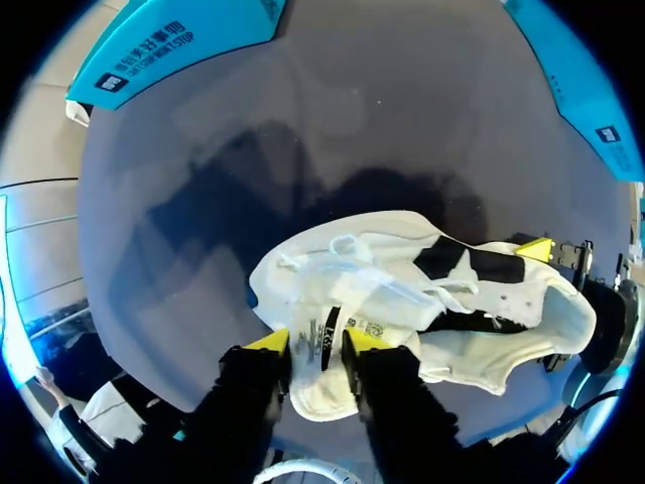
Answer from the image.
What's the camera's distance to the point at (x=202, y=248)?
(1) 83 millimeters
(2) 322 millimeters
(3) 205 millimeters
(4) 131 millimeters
3
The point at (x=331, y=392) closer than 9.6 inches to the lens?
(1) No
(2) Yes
2
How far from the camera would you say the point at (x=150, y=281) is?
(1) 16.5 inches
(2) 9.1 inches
2
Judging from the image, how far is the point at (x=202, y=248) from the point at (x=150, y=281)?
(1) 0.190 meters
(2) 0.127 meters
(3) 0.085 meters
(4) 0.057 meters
2
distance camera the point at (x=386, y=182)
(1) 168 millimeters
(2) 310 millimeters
1
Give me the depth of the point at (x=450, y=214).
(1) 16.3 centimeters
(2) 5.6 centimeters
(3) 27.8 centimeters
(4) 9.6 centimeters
1
